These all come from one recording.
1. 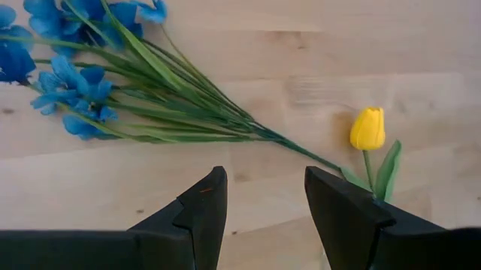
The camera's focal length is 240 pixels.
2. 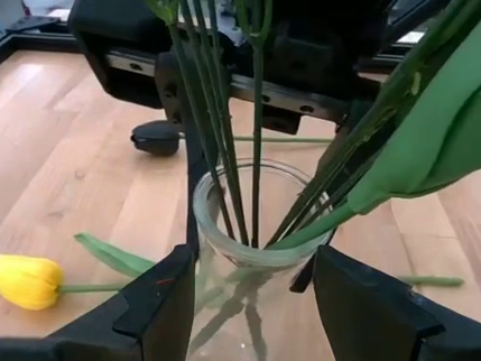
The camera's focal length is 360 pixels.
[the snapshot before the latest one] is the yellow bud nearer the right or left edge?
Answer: right
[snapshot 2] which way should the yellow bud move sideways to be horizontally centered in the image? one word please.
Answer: right
